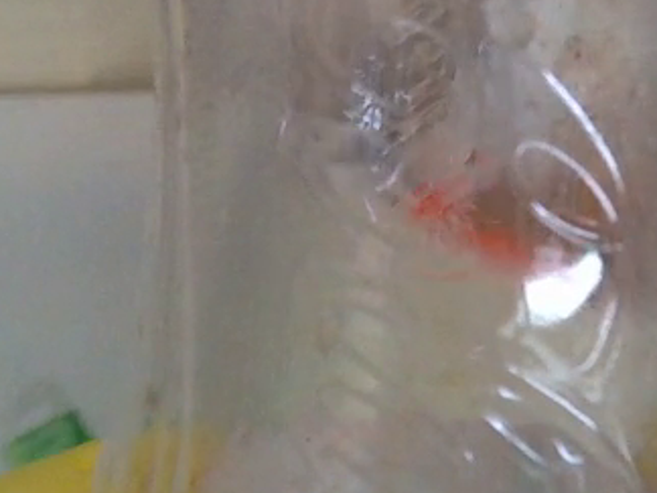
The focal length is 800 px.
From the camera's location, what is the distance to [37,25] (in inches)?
21.99

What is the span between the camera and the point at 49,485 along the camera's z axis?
0.079 m

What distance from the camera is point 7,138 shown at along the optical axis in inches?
22.68

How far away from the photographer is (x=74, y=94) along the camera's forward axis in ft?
2.007

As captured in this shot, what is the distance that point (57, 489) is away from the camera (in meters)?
0.079

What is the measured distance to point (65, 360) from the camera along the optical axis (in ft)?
1.632
